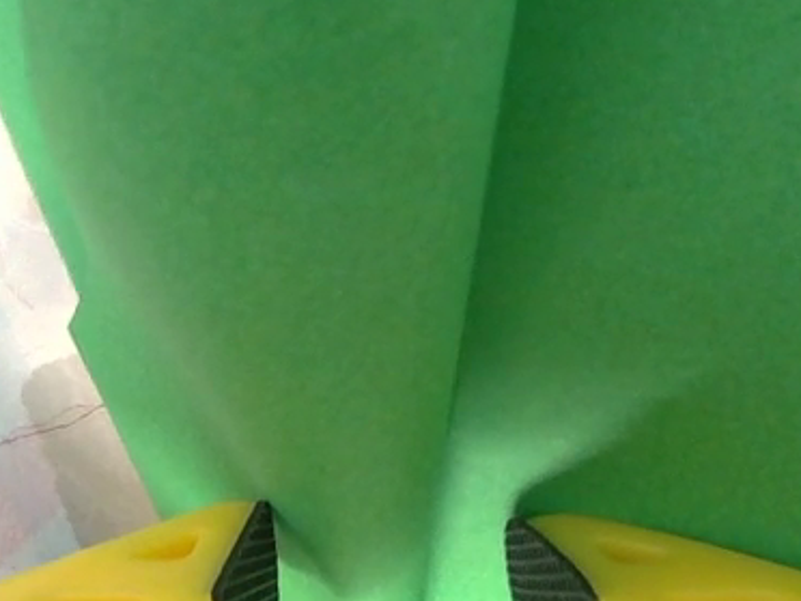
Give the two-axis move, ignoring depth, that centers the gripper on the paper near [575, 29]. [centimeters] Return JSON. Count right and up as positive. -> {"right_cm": 1.2, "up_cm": 5.8}
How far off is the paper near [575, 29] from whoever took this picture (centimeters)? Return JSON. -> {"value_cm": 6.0}
